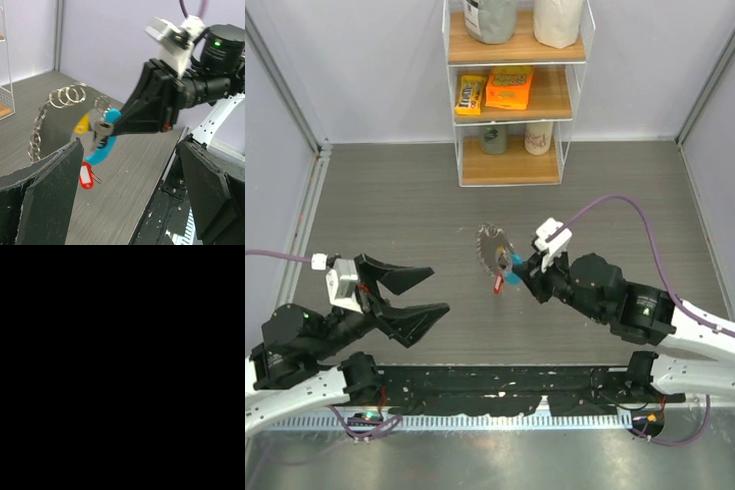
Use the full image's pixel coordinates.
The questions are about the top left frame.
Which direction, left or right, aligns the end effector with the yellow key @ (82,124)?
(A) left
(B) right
(A)
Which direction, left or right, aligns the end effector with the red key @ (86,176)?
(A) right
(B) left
(B)
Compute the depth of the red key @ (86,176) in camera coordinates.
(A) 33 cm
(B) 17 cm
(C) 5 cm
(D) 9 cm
(A)
